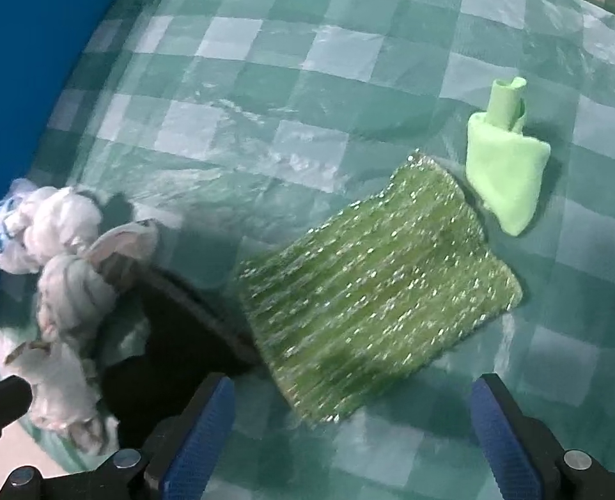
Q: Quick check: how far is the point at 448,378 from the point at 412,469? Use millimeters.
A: 46mm
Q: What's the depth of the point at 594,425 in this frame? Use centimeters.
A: 13.2cm
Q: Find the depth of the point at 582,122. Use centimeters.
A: 15.1cm
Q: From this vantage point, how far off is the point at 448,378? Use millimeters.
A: 154mm
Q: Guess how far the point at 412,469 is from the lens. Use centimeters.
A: 15.3cm
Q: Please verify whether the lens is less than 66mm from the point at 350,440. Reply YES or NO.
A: NO
